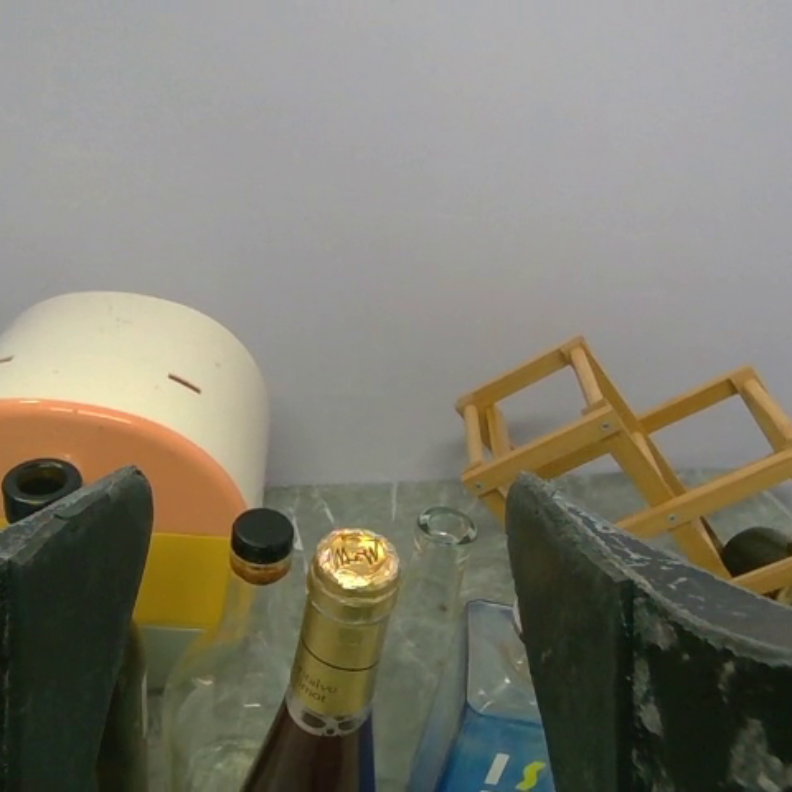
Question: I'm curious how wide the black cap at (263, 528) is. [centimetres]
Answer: 2.8 cm.

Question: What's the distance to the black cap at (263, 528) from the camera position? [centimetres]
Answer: 32.8 cm.

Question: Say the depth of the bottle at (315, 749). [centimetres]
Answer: 25.0 cm.

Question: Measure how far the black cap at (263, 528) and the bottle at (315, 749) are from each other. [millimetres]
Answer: 105 mm.

